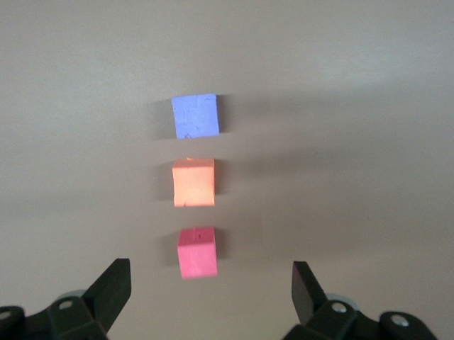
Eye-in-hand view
(1) How broad is the orange block at [193, 173]? Answer in a sentence.
Solution: The real width of the orange block at [193, 173] is roughly 0.060 meters.
(2) How far back from the lens is the orange block at [193, 173]? Answer in a sentence.
Solution: The picture puts the orange block at [193, 173] at a depth of 0.417 meters.
